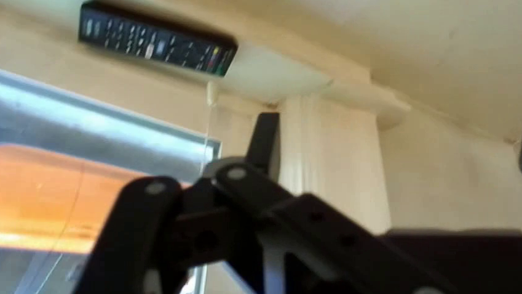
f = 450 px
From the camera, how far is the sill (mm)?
462
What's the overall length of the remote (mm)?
133
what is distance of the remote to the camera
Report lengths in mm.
399
